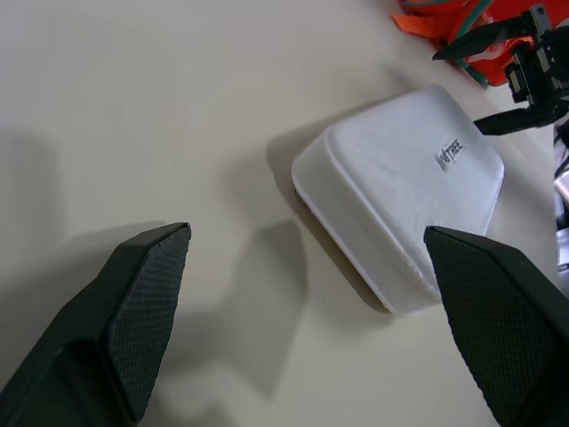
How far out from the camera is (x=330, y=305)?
138 mm

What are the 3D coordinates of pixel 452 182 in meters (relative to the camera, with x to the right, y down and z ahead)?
(0.084, -0.016, 0.174)

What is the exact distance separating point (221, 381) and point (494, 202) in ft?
0.567

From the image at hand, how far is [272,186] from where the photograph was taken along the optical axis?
152mm

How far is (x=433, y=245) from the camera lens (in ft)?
0.327

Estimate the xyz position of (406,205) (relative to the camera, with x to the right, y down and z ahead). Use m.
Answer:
(0.049, -0.004, 0.139)

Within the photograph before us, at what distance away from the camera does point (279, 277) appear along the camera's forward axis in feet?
0.434

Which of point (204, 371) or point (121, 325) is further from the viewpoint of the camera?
point (204, 371)

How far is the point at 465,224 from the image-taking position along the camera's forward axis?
0.158 meters

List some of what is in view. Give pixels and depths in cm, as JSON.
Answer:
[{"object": "box", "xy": [399, 186], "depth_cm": 14.3}]

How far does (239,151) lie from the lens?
0.151 meters

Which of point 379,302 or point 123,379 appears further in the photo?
point 379,302

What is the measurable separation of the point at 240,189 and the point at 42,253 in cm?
7.1

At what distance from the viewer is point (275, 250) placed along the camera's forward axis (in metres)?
0.137

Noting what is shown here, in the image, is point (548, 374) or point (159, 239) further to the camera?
point (159, 239)

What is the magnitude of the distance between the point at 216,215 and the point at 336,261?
56 mm

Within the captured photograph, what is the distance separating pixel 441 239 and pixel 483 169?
13.8cm

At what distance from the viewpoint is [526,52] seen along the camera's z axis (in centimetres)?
25.7
